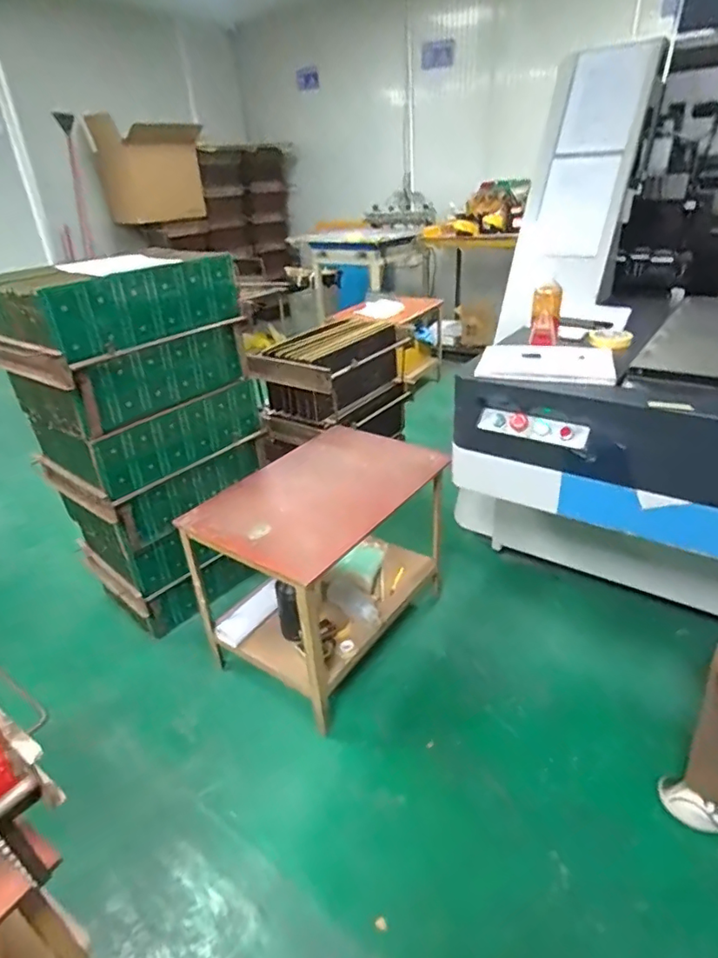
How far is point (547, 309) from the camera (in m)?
1.282
